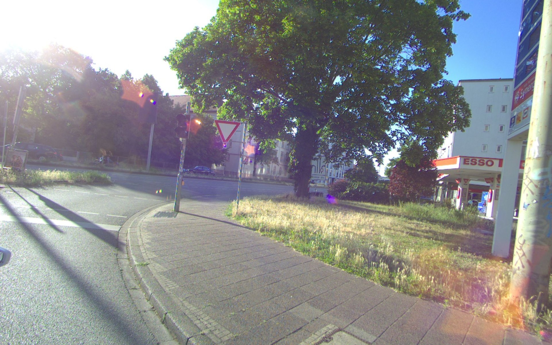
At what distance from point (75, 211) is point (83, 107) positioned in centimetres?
4343

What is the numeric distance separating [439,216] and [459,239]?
18.0ft

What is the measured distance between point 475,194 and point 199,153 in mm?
45996

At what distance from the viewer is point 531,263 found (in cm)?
357

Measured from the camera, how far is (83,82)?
43718mm

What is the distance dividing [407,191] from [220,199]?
422 inches

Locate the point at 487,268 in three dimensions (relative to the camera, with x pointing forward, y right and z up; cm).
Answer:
(501, 371, -149)

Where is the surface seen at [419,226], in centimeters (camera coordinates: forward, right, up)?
(1000, 501, -159)

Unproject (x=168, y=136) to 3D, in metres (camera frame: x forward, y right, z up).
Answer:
(43.65, -16.71, 6.50)

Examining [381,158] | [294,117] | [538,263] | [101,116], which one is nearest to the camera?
[538,263]

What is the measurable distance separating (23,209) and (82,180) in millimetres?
7737

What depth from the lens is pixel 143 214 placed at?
8.48m

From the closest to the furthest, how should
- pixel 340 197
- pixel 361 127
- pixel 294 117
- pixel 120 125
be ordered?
pixel 294 117 → pixel 361 127 → pixel 340 197 → pixel 120 125

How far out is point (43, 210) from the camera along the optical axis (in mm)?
7150

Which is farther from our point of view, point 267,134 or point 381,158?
point 381,158

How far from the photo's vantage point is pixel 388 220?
1099 centimetres

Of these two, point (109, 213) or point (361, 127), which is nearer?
point (109, 213)

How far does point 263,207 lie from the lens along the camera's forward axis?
11.1 metres

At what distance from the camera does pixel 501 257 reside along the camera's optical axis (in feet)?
20.8

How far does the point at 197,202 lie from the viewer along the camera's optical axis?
41.3 ft

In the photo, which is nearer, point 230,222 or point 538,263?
point 538,263

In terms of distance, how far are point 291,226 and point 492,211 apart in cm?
2298

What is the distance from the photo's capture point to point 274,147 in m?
14.2
